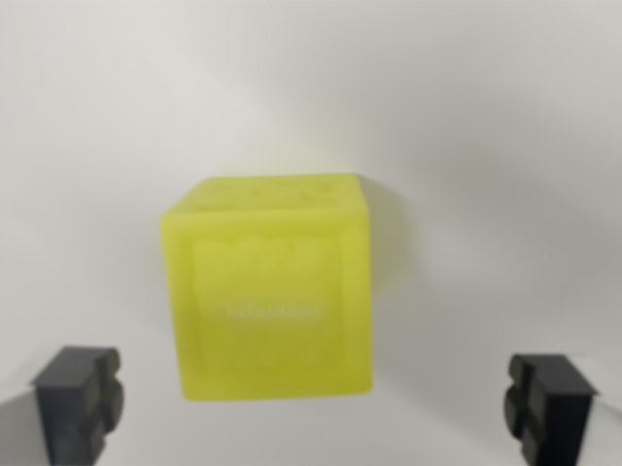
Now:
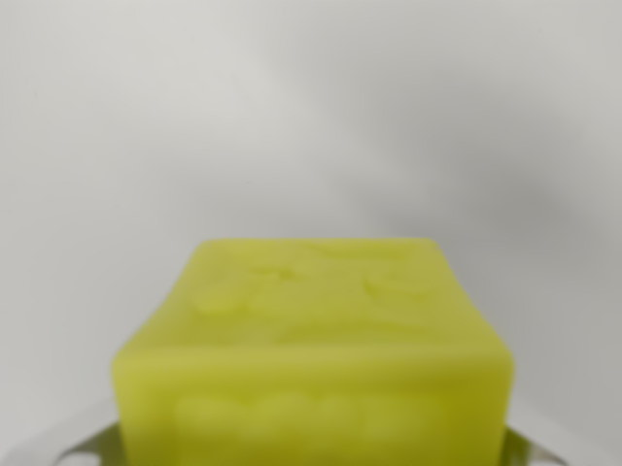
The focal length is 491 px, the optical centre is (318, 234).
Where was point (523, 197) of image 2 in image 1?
[573, 220]
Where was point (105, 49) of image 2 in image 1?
out of view
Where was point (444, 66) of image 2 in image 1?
[454, 35]
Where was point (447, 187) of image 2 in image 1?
[464, 210]
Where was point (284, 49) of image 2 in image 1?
[217, 18]
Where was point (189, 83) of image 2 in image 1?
[82, 74]
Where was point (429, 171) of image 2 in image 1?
[437, 188]
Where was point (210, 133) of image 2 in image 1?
[119, 146]
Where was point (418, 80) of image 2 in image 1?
[417, 56]
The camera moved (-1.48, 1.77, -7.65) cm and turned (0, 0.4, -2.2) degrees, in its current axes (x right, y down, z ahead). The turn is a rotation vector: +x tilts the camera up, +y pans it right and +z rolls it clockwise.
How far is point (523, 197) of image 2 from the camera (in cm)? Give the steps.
Match in image 1: (573, 220)
Lens distortion: small
Corrected for the turn = (573, 220) rotated by (0, -0.4, 2.2) degrees = (569, 230)
Shift in x = 569 − 523 = 46 px
Pixels from centre = 569 − 318 = 251 px
Depth = (focal length × move right − pixels from centre × move ahead) / shift = (491 × (-1.48) − 251 × (-7.65)) / 46 = (-726.68 − (-1920.15)) / 46 = 1193.47 / 46 = 25.9 cm
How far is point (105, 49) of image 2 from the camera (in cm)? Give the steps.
Match in image 1: out of view, so can't triangulate
Depth by eye ≈ 23.8 cm
